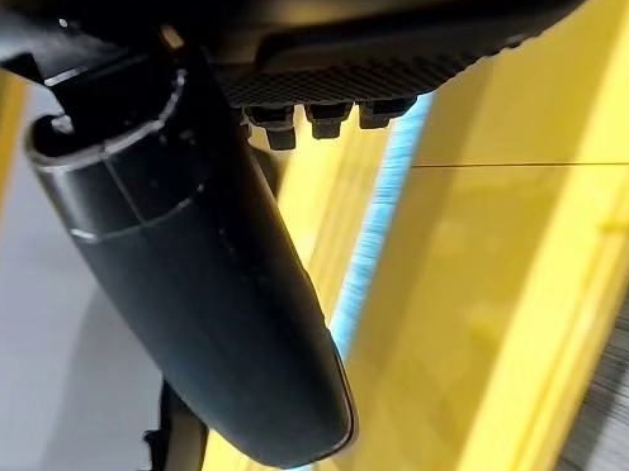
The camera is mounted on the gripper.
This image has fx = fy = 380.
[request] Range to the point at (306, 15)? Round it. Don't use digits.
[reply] five centimetres
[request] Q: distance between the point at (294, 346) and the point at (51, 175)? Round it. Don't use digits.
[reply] five centimetres
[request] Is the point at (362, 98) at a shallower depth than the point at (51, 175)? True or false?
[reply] false
